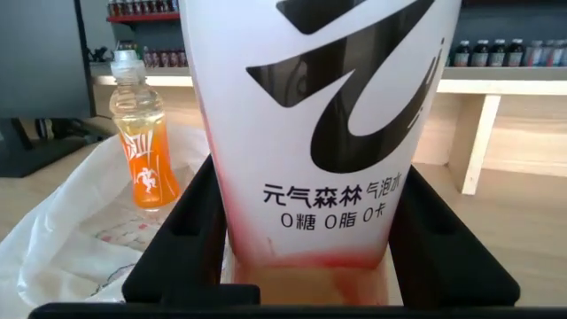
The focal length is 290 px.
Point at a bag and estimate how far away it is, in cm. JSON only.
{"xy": [72, 248], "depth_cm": 37.0}
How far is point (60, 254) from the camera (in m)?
0.353
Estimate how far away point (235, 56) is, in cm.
5.4
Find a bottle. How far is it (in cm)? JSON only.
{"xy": [136, 105], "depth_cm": 38.3}
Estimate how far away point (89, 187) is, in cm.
41.4
